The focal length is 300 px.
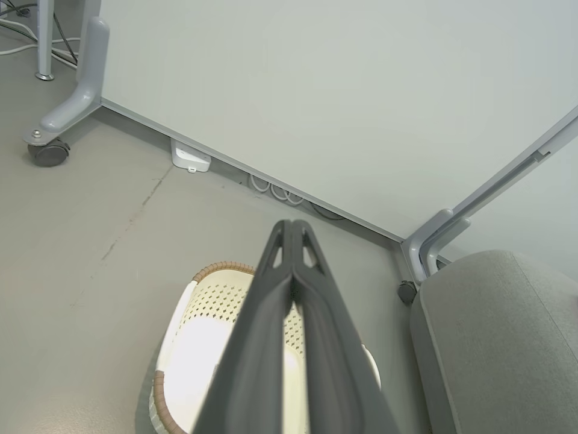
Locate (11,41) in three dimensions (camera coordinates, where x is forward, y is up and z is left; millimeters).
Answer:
(748, 466, 740)

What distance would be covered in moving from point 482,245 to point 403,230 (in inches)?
11.20

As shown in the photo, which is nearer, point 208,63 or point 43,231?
point 43,231

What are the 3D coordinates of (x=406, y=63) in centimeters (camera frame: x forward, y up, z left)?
(57.1, 31.1, -23.7)

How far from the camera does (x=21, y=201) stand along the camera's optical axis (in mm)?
508

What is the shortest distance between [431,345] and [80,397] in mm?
621

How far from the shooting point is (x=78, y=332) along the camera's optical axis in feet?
1.415

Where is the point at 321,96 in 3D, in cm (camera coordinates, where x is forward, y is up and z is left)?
(62.9, 26.2, -7.1)

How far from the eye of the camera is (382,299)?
0.805 meters

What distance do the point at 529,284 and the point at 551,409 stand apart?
20.9 cm

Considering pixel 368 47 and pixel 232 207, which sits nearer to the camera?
pixel 368 47

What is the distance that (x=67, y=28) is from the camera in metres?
0.886

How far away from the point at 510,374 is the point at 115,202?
0.775 m

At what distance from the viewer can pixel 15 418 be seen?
34.4cm

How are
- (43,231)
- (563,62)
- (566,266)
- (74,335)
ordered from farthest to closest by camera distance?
1. (566,266)
2. (563,62)
3. (43,231)
4. (74,335)

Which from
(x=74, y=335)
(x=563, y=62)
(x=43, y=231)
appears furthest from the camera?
(x=563, y=62)

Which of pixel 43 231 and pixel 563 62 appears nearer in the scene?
pixel 43 231

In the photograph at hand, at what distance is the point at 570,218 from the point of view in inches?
32.31

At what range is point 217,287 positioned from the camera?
1.523 ft

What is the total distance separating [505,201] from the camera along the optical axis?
799mm

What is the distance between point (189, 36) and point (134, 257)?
1.433 feet

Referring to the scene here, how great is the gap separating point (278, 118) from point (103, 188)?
39.7 cm

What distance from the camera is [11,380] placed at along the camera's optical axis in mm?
364
